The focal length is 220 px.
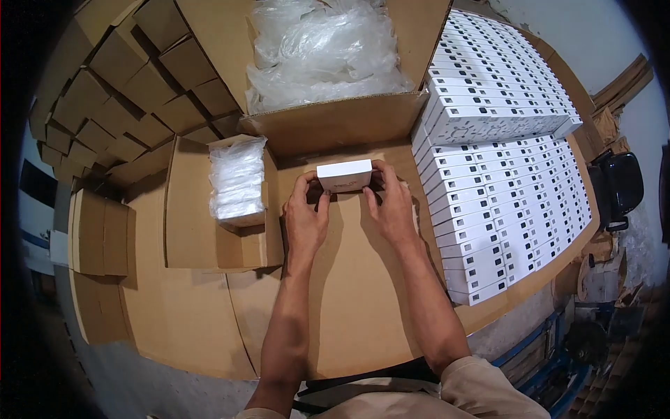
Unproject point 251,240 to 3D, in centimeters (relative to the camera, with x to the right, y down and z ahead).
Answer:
(-18.2, 8.5, 36.5)

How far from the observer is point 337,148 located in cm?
41.7

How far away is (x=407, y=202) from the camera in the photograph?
1.099 feet

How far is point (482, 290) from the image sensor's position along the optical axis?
27.5 centimetres

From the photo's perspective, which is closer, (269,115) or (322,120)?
(269,115)

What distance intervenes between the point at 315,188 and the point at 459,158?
0.267 m

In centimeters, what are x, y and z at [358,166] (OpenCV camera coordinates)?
(1.3, -4.4, 32.4)

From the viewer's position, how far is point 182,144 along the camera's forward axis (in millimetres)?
250

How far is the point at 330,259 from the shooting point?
14.54 inches

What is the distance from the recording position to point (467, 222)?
309mm

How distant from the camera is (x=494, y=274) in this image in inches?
11.09

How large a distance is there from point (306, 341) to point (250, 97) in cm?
40.1

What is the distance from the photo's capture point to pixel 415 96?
30.4cm

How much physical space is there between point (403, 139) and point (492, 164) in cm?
19.4

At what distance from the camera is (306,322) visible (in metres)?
0.305

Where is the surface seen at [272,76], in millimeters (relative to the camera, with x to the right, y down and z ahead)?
(-106, -165, 251)

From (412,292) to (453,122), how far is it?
0.276 m

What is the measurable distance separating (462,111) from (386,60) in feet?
0.536

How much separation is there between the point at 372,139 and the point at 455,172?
0.171 m

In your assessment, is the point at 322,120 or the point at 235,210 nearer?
the point at 235,210
